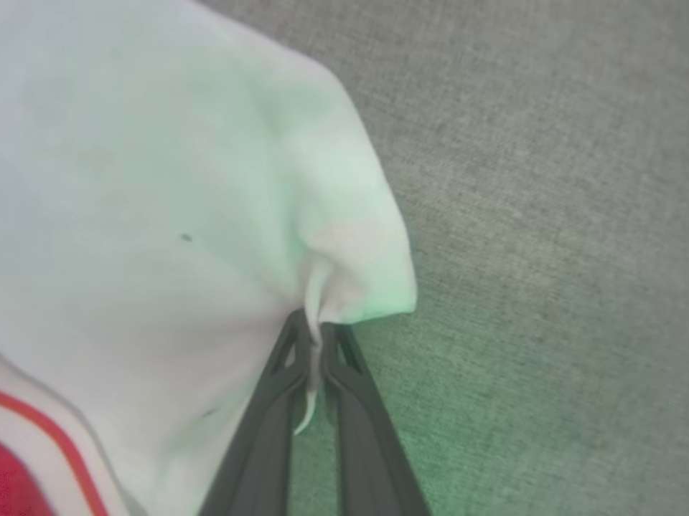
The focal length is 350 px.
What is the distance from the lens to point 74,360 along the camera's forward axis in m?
0.088

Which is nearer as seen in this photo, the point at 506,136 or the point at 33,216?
the point at 33,216

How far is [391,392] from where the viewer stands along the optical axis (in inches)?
4.36

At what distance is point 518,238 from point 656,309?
0.055 meters

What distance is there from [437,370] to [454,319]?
0.017m

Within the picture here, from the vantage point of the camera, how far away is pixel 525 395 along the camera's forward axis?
0.118 m

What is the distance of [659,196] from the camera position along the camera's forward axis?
123mm

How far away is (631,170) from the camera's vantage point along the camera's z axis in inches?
4.77

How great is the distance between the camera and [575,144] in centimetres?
11.7

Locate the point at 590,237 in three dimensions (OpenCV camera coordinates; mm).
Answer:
(77, -6, 119)

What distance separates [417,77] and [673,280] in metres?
0.108

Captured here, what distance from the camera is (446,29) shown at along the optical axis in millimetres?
109

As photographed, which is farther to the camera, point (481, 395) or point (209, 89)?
point (481, 395)

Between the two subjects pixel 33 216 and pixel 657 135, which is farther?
pixel 657 135

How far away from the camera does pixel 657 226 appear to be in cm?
12.4

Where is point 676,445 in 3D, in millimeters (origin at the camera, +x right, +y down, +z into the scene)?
(114, 64, 128)

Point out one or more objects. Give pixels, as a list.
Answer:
- white panel (99, 180)
